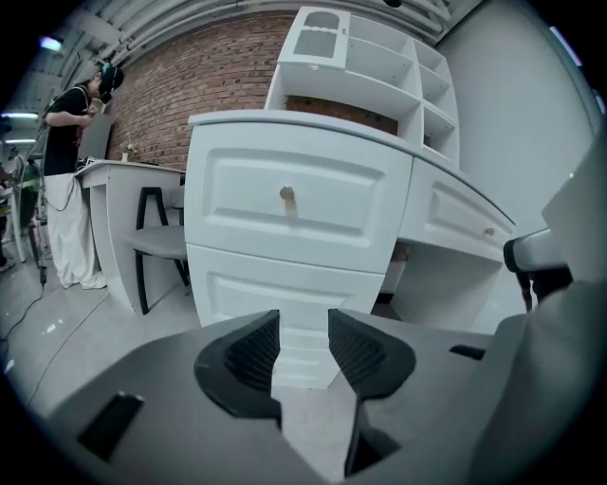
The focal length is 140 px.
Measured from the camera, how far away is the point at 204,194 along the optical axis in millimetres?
207

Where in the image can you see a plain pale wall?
[513, 123]

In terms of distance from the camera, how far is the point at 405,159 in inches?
7.39

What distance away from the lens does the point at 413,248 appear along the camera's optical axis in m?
0.839

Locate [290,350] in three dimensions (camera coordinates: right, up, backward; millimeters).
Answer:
(-35, -266, -300)

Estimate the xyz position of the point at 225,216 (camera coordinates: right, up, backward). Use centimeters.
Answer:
(-13.2, 4.1, -21.8)

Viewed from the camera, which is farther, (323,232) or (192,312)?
(192,312)

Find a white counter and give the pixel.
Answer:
(123, 175)

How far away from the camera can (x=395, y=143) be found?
7.01 inches

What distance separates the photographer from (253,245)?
0.746 ft

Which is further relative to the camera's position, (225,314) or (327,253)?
(225,314)

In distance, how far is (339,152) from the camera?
7.45 inches

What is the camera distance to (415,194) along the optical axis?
0.203 meters

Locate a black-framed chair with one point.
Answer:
[156,242]

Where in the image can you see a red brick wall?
(190,103)

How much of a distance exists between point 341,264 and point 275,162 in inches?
7.64

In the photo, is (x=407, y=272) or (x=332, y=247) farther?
(x=407, y=272)

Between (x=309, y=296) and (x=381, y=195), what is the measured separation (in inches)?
8.41

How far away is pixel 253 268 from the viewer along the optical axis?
23.8 cm

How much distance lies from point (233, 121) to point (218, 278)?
0.277 m

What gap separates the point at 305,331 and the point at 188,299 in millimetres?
798
